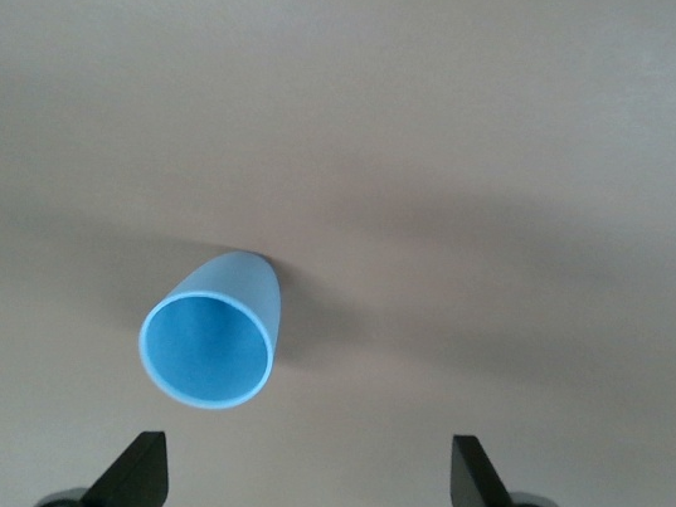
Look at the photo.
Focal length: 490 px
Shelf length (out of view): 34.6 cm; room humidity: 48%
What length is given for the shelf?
It's 34.6 cm
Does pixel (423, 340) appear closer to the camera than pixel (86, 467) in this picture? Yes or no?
Yes
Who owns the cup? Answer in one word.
Unknown
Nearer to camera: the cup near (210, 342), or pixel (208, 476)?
cup near (210, 342)
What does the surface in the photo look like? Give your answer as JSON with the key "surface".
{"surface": "plain, smooth, greyish-beige"}
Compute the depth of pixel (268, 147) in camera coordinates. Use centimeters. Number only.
34.3
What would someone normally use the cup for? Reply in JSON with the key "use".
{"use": "holding drinks"}
